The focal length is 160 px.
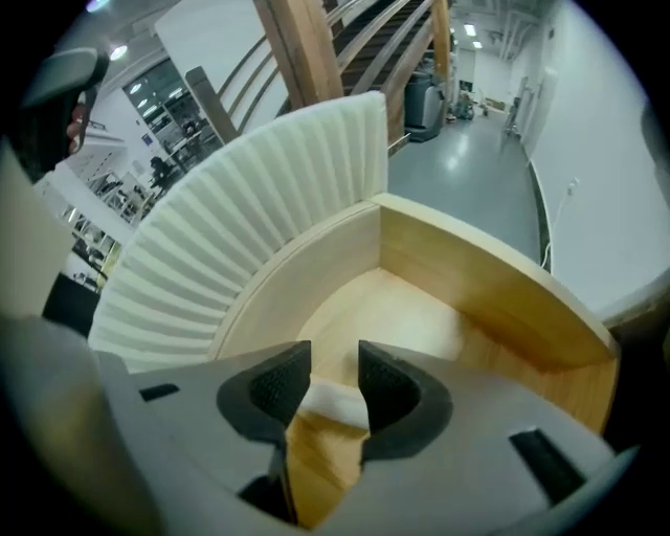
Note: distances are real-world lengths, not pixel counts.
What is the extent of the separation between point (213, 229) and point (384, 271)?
0.177 metres

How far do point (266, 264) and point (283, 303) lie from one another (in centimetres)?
3.9

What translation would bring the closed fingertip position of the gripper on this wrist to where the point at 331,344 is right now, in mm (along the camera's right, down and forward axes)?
(3, 37, 62)

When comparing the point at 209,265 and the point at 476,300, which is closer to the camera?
the point at 209,265

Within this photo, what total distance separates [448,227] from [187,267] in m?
0.157

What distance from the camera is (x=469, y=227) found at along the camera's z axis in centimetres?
8.5

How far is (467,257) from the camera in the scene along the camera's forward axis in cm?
9.1

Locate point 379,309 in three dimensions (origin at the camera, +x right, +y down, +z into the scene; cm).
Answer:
(5.1, 5.0, 17.3)

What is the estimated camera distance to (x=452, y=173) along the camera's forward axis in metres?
0.963

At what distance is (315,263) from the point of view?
0.131 meters

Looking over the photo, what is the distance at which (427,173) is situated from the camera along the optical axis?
1004 mm

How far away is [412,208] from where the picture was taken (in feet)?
0.336

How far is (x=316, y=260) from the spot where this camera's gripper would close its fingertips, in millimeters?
62

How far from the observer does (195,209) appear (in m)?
0.060

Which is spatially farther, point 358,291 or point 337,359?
point 358,291

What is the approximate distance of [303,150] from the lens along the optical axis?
7.5cm

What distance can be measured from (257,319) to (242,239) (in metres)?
0.061

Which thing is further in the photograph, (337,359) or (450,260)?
(337,359)

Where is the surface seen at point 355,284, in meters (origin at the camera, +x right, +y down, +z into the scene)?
(0.026, 0.023, 0.194)

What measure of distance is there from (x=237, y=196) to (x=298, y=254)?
5.6 centimetres

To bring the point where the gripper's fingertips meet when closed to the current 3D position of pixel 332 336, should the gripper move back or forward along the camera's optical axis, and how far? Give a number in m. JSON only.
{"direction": "forward", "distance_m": 0.066}

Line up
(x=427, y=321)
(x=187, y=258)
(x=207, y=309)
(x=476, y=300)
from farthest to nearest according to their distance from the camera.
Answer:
(x=427, y=321) > (x=476, y=300) > (x=207, y=309) > (x=187, y=258)

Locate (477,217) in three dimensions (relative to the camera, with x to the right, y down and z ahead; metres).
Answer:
(0.876, -0.297, 0.749)

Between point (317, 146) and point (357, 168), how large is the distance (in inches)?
1.28

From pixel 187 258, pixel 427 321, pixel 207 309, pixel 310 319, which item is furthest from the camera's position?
pixel 310 319

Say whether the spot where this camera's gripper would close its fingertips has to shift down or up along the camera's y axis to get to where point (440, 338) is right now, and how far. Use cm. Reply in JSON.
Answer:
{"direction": "down", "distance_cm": 2.5}

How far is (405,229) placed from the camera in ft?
0.377
